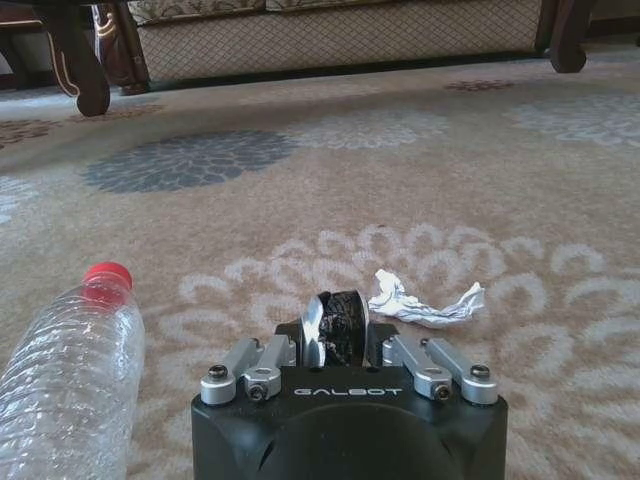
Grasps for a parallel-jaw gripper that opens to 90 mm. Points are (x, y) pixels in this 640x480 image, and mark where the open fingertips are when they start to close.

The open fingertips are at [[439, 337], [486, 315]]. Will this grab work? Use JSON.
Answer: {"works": true}

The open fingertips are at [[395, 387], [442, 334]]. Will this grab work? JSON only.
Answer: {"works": false, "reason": "misses"}

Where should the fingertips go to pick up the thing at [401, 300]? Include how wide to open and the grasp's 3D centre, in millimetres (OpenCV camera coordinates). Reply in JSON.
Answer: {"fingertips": [[369, 283], [476, 339]], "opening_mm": 90, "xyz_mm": [70, 46, 271]}

